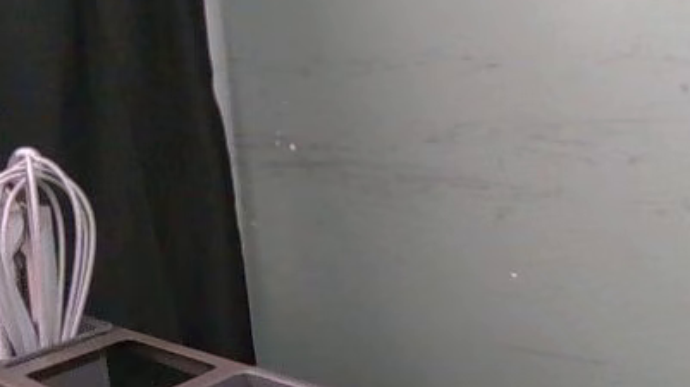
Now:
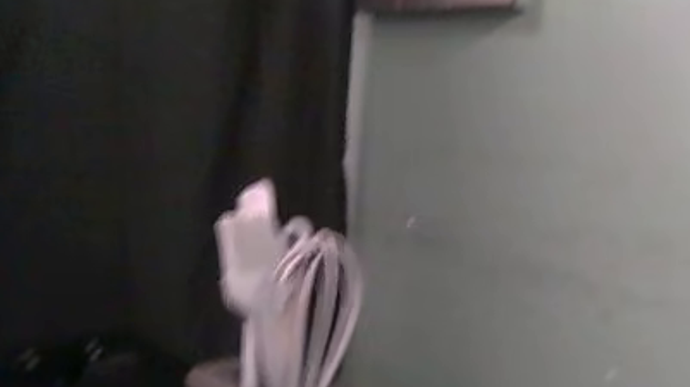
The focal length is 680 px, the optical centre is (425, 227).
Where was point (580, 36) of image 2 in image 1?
out of view
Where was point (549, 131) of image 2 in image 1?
[414, 23]
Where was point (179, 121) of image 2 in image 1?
[9, 68]
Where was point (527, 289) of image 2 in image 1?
[418, 197]
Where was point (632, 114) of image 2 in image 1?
out of view
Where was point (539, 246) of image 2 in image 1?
[423, 150]
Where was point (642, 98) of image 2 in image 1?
out of view
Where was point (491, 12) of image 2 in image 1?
out of view
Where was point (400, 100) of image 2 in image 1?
[258, 14]
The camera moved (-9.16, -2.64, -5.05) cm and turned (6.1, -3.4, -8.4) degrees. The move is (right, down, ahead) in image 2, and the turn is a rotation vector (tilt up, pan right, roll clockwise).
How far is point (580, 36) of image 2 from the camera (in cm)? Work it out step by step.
In image 1: out of view, so can't triangulate
Depth by eye: about 80.2 cm
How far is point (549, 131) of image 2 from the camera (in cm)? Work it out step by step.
In image 1: (414, 23)
Lens distortion: small
With the camera's turn undone = (414, 23) rotated by (-6.1, 3.4, 8.4) degrees = (478, 103)
Shift in x = 478 - 549 = -71 px
Pixels from centre = 478 - 425 = 53 px
Depth = (focal length * move right - pixels from centre * move ahead) / shift = (680 * (-9.16) - 53 * (-5.05)) / (-71) = (-6228.8 - (-267.65)) / (-71) = -5961.15 / (-71) = 84.0 cm
